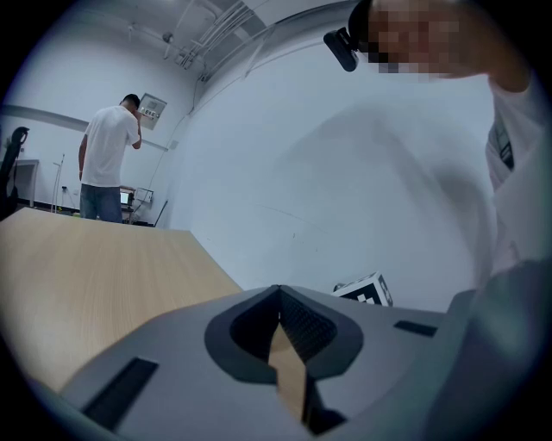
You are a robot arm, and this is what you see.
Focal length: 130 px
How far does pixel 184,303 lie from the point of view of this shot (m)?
Somewhere near 0.266 m.
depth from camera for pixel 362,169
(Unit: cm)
27.2 cm or so.
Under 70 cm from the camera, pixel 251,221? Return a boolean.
True
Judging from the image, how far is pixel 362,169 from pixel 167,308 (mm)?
Roughly 586 mm in a straight line.
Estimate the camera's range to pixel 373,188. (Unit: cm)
Its depth is about 25.5 cm.
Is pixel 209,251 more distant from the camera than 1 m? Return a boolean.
False
